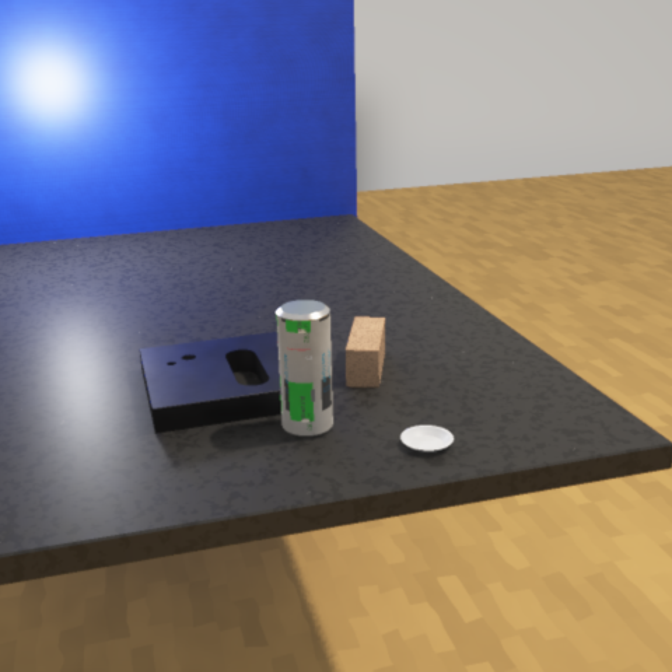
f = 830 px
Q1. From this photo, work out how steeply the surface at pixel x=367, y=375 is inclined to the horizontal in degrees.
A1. 90°.

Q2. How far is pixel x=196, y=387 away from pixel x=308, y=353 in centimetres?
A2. 16.0 cm.

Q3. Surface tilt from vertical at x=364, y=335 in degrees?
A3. 90°.

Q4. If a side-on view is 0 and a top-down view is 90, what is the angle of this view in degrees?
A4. 21°.

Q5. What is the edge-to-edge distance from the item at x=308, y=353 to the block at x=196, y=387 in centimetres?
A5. 1.3 cm.

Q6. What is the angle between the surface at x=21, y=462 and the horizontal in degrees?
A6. 0°.

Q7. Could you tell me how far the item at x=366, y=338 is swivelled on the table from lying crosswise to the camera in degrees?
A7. 83°.

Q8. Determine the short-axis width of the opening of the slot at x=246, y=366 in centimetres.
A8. 3.7 cm.

